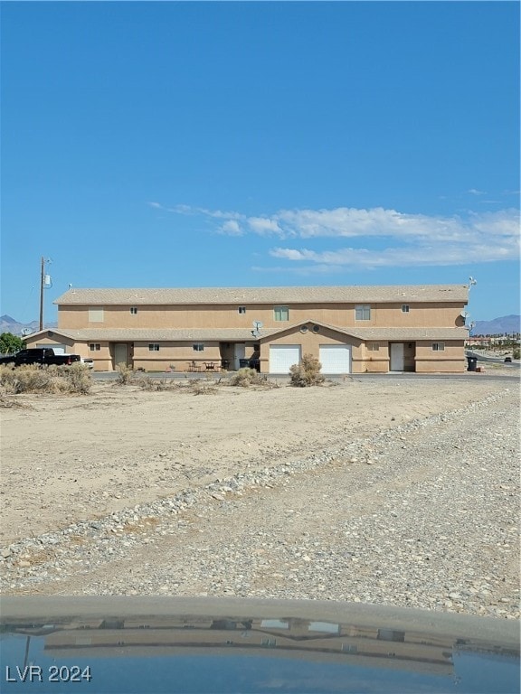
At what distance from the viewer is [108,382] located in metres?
42.0

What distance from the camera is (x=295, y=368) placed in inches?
1629

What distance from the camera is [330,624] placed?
243 inches

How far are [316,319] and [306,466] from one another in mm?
43645

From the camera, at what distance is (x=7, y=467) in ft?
46.8

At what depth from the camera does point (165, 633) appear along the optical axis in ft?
18.9

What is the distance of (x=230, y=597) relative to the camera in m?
7.40

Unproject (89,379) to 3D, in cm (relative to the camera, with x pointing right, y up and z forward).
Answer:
(-747, -145, 3422)

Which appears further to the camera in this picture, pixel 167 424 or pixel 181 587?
pixel 167 424

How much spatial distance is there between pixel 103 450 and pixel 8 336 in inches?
2250

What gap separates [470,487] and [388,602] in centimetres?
690

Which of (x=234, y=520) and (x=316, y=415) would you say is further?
(x=316, y=415)

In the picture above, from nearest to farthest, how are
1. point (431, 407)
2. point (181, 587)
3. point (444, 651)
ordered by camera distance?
point (444, 651) < point (181, 587) < point (431, 407)

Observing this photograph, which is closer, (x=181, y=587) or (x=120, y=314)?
(x=181, y=587)

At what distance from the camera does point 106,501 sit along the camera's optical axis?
11930mm

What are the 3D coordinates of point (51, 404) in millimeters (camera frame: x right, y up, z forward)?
(-7436, -2040, 27750)

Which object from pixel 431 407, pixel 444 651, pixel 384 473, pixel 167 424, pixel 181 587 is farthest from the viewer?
pixel 431 407

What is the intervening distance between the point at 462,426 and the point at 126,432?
10.1m

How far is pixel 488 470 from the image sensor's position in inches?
614

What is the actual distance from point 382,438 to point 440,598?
12.4m

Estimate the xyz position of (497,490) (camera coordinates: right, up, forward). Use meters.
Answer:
(4.10, -2.48, 13.49)

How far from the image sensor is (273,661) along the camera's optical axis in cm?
508

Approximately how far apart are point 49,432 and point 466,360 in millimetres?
42476
